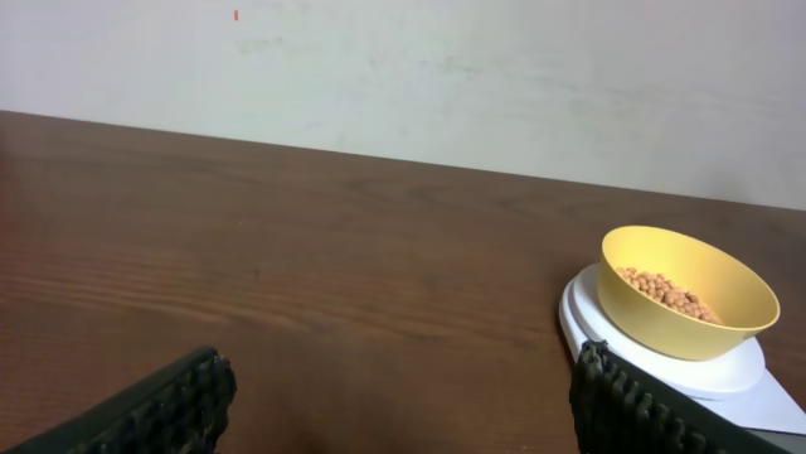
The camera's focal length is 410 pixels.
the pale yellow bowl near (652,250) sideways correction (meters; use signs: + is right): 0.215
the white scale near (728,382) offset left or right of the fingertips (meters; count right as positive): 0.220
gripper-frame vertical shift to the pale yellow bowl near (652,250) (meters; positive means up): -0.100
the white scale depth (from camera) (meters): 0.275
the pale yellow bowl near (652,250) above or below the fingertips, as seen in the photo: above
